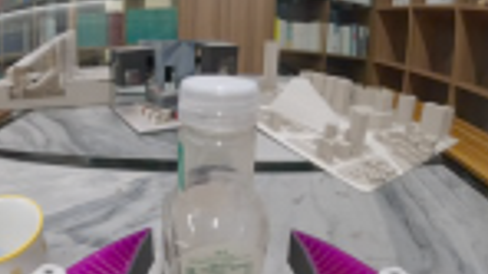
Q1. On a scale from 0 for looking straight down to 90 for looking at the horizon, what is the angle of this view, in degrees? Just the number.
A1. 69

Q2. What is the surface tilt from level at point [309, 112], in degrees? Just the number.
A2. 39

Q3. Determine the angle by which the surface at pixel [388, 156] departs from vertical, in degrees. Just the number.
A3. 89

